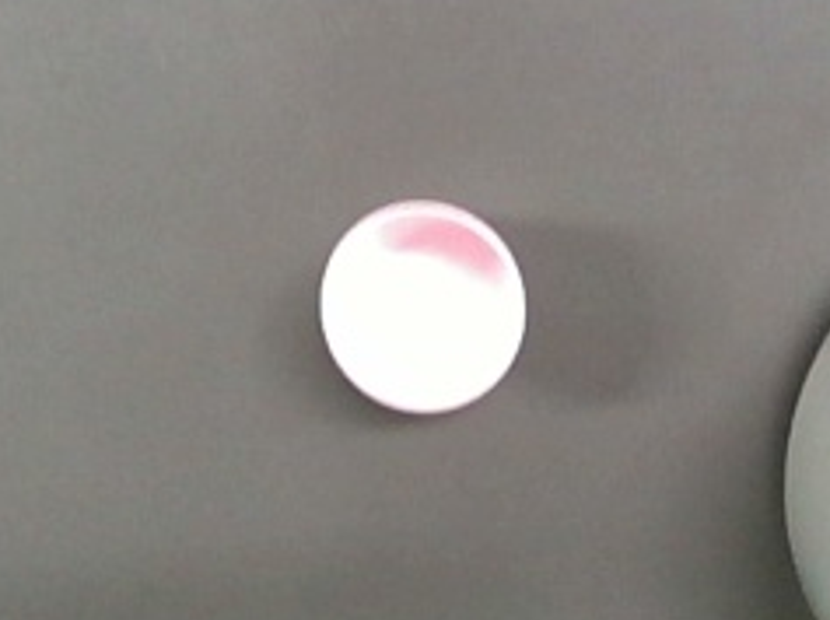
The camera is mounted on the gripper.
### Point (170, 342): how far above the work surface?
Around 0.000 meters.

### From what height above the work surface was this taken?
Around 0.581 meters.

